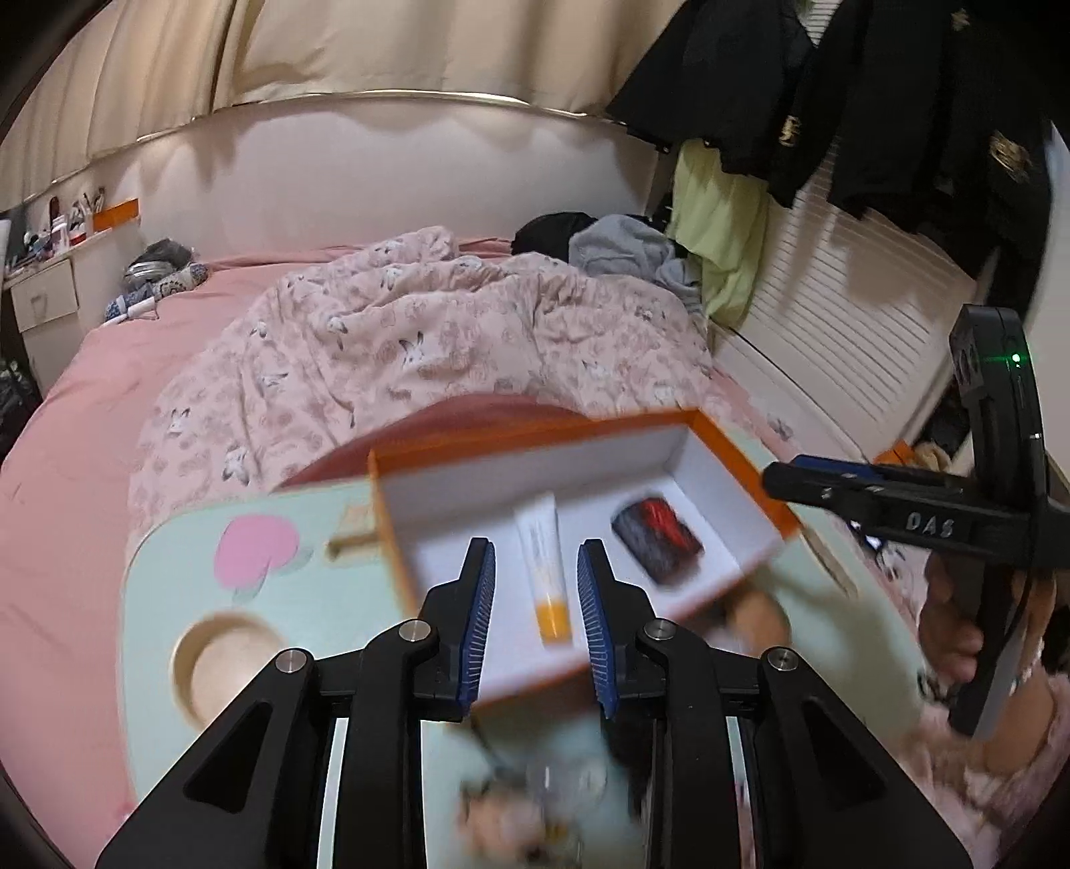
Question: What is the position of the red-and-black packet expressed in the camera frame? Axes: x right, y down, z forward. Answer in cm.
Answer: 8.2, 6.0, 24.6

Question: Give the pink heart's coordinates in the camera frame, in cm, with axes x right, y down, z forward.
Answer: -16.8, 5.8, 20.3

